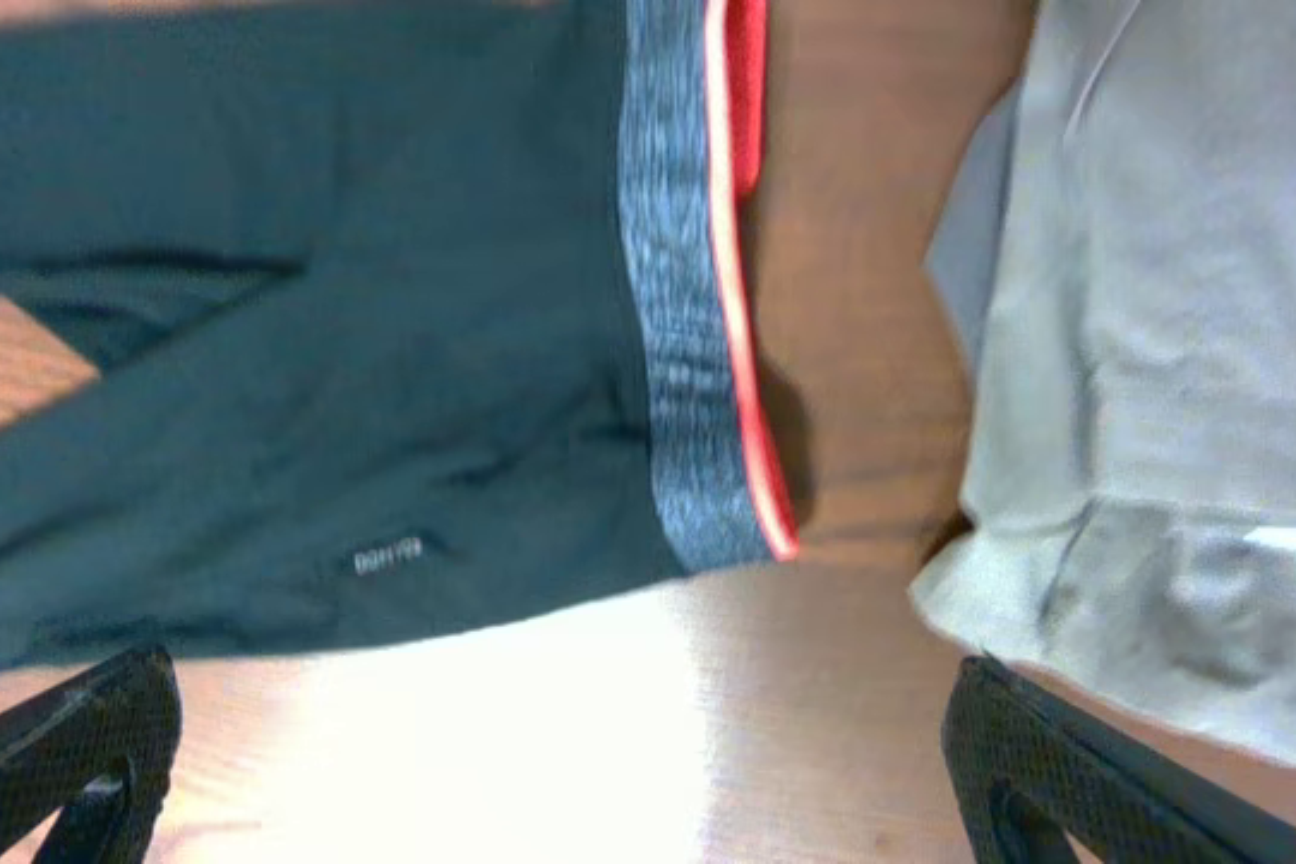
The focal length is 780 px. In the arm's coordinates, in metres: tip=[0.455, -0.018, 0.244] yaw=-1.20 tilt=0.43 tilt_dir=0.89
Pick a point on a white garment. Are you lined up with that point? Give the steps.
White garment: pixel (1141, 572)
Where the gripper would land: (688, 488)
Gap right in the image ≈ 0.157 m
Gap up in the image ≈ -0.022 m
Image right, in the arm's axes = (cos(yaw), sin(yaw)) = (cos(-1.20), sin(-1.20)) = (0.362, -0.932)
Image up, in the arm's axes = (-sin(yaw), cos(yaw)) = (0.932, 0.362)
Move = gap right · image right + gap up · image up = 0.157 · (0.362, -0.932) + (-0.022) · (0.932, 0.362) = (0.036, -0.154) m
Target = tip + move = (0.455, -0.018) + (0.036, -0.154) = (0.491, -0.172) m
Distance to move = √(0.036² + (-0.154)²) = 0.158 m
Lined up (within 0.02 m)? 0.158 ≥ 0.02, so no
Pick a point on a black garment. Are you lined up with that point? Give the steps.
Black garment: pixel (289, 195)
Where the gripper would land: (688, 488)
Gap right in the image ≈ -0.199 m
Gap up in the image ≈ 0.132 m
Image right, in the arm's axes = (cos(yaw), sin(yaw)) = (cos(-1.20), sin(-1.20)) = (0.362, -0.932)
Image up, in the arm's axes = (-sin(yaw), cos(yaw)) = (0.932, 0.362)
Move = gap right · image right + gap up · image up = -0.199 · (0.362, -0.932) + 0.132 · (0.932, 0.362) = (0.051, 0.233) m
Target = tip + move = (0.455, -0.018) + (0.051, 0.233) = (0.506, 0.215) m
Distance to move = √(0.051² + 0.233²) = 0.239 m
Lined up (within 0.02 m)? 0.239 ≥ 0.02, so no
